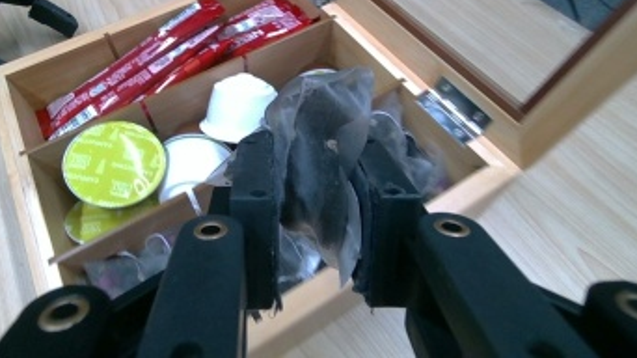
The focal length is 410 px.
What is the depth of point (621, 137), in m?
0.30
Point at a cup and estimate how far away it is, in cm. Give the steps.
Location: (243, 94)
Endpoints: (222, 138), (252, 76)
Size in pixels = √((252 - 222)² + (138 - 76)²) = 69 px
Actual size ≈ 4.1 cm
Distance = focal length × actual size / size in pixels = 410 × 4.1 / 69 = 24.4 cm
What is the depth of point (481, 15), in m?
0.38
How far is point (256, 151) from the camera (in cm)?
9.5
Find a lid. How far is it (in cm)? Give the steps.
Location: (114, 165)
Endpoints: (62, 165), (164, 165)
Size in pixels = 164 - 62 = 102 px
Actual size ≈ 5.3 cm
Distance = focal length × actual size / size in pixels = 410 × 5.3 / 102 = 21.3 cm
